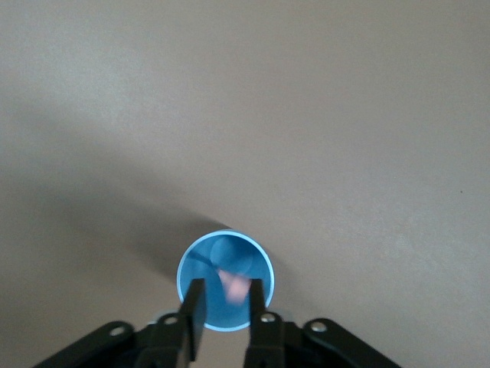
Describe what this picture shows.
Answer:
A black two-fingered gripper is positioned at a blue cup with something pinkish in it, on a plain greyish surface.
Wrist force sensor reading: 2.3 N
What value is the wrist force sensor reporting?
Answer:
2.3 N
Along the gripper's forward direction, how far do the fingertips have left to the spot @ (236, 286)? Tell me briefly.
Answer:
Something like 14.9 centimetres.
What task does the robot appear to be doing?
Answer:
Picking up or placing a cup
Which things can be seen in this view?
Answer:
A blue cup, a pinkish shape inside it, black gripper fingers and a plain greyish surface.
